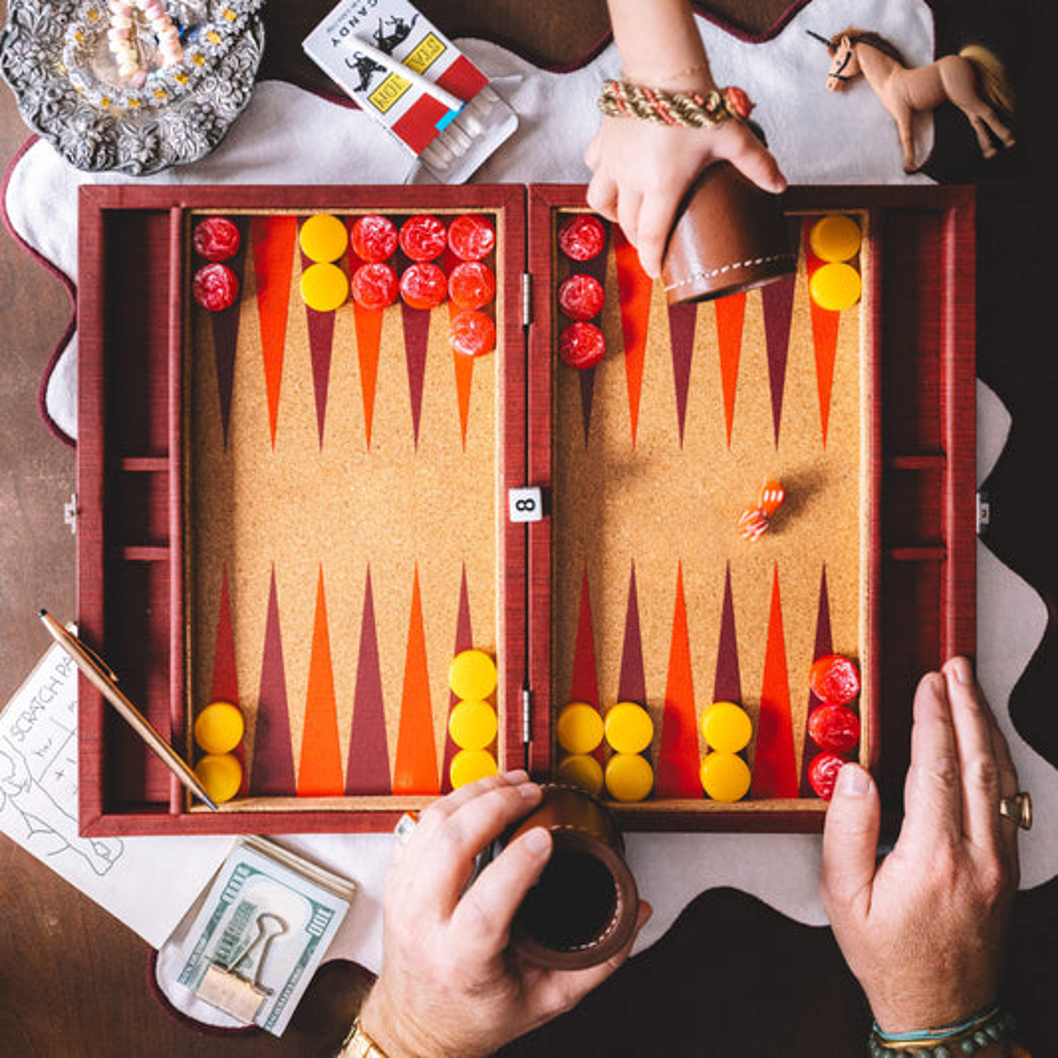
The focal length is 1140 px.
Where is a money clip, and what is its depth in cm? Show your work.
Position in the image: (243, 973)
Edge pixels: (221, 1009), (276, 916)
Size in the image = √((276 − 221)² + (1009 − 916)²) = 108 px
Actual size ≈ 6.1 cm
Depth = focal length × actual size / size in the image = 1140 × 6.1 / 108 = 64.4 cm
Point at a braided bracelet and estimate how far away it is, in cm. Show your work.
Position in the image: (675, 106)
Edge pixels: (600, 100), (751, 110)
Size in the image = √((751 − 600)² + (110 − 100)²) = 151 px
Actual size ≈ 6.6 cm
Depth = focal length × actual size / size in the image = 1140 × 6.6 / 151 = 49.8 cm
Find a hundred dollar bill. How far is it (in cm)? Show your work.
Position in the image: (263, 933)
Edge pixels: (225, 1011), (298, 856)
Size in the image = √((298 − 225)² + (1011 − 856)²) = 171 px
Actual size ≈ 9.5 cm
Depth = focal length × actual size / size in the image = 1140 × 9.5 / 171 = 63.3 cm
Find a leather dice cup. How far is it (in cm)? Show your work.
Position in the image: (576, 886)
Edge pixels: (576, 967), (578, 791)
Size in the image = √((578 − 576)² + (967 − 791)²) = 176 px
Actual size ≈ 8.2 cm
Depth = focal length × actual size / size in the image = 1140 × 8.2 / 176 = 53.1 cm
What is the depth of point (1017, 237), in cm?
64.6
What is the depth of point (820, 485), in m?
0.591
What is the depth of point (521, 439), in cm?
57.2
